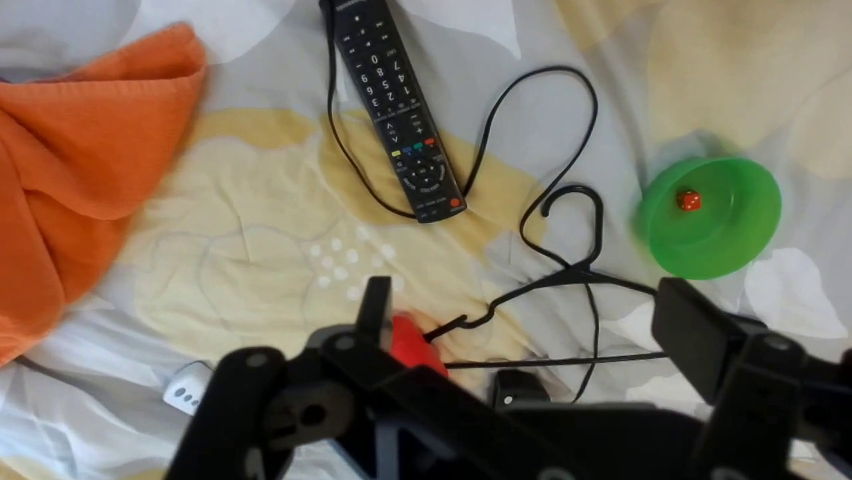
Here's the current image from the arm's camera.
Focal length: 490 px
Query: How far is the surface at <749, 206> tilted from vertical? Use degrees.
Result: ~39°
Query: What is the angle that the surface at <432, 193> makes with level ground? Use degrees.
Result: ~4°
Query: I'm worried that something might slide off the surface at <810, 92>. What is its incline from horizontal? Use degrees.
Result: ~0°
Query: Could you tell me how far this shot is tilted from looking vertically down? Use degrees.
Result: ~28°
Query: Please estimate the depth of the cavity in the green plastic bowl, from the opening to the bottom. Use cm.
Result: ~3.2 centimetres
